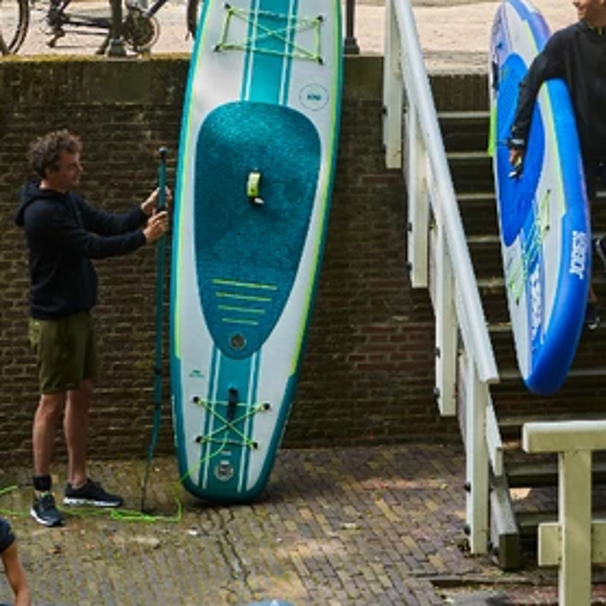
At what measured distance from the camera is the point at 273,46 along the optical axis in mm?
11838

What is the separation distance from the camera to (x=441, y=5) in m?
18.9

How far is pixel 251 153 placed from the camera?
38.0 feet

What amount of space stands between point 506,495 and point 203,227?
2.25m

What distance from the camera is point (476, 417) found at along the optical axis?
10138mm

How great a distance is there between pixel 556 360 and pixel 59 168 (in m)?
2.38

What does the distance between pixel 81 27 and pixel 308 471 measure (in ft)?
9.54

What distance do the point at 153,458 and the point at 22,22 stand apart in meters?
2.78

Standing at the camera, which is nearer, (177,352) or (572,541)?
(572,541)

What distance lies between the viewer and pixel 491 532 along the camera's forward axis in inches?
401

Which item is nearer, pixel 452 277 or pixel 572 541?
pixel 572 541

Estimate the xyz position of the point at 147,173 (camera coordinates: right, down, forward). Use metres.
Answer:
(-0.79, -0.66, 12.03)

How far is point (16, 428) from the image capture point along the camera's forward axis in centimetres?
1209

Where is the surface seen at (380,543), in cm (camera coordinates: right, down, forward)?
(34, 106, 1036)

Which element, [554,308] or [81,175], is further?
[81,175]

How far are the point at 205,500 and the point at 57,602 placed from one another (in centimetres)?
184

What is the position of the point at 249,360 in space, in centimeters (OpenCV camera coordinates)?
(-26, 28, 1133)

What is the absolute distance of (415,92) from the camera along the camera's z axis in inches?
454

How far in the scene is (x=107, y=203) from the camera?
39.5 feet

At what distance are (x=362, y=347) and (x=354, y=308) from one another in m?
0.22

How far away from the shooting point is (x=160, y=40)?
15701 mm
